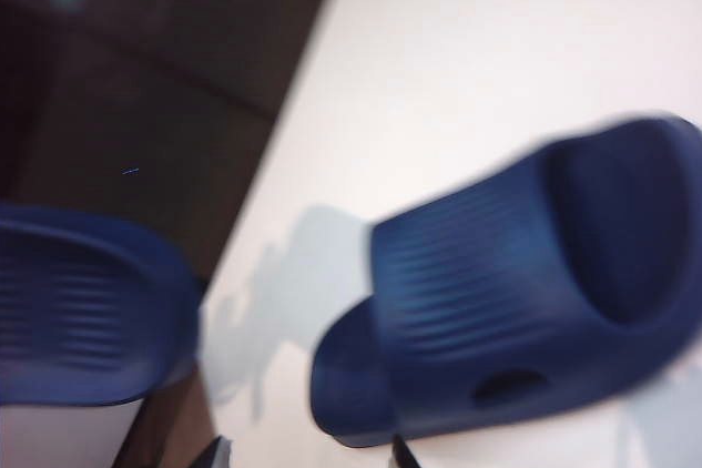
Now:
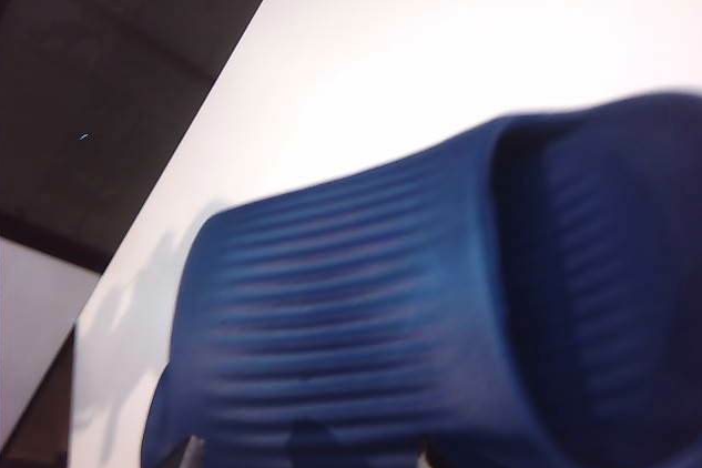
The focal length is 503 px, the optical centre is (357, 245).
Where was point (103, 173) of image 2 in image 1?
[155, 202]
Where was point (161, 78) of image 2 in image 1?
[198, 108]
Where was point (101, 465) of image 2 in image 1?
[255, 421]
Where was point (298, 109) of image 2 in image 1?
[376, 135]
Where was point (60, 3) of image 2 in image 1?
[101, 50]
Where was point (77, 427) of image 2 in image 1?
[218, 403]
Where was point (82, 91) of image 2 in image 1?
[129, 129]
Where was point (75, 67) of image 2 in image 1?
[121, 107]
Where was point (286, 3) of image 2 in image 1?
[344, 47]
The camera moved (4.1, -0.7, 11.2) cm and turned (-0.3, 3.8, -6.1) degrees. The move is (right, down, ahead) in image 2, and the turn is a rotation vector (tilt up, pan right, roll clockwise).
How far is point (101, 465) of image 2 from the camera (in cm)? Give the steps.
Same point in image 1: (255, 421)
Lens distortion: small
Without the rotation = (255, 421) rotated by (0.3, -3.8, 6.1) degrees = (202, 407)
Parallax in x = 202 - 101 = 101 px
Pixels from centre = 202 - 357 = -155 px
Depth = (focal length * move right - pixels from centre * move ahead) / parallax = (503 * 4.1 - (-155) * 11.2) / 101 = (2062.3 - (-1736)) / 101 = 3798.3 / 101 = 37.6 cm
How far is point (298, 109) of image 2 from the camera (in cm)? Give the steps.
Same point in image 1: (376, 135)
Lens distortion: small
Without the rotation = (376, 135) rotated by (0.3, -3.8, 6.1) degrees = (354, 133)
Parallax in x = 354 - 298 = 56 px
Pixels from centre = 354 - 357 = -3 px
Depth = (focal length * move right - pixels from centre * move ahead) / parallax = (503 * 4.1 - (-3) * 11.2) / 56 = (2062.3 - (-33.6)) / 56 = 2095.9 / 56 = 37.4 cm
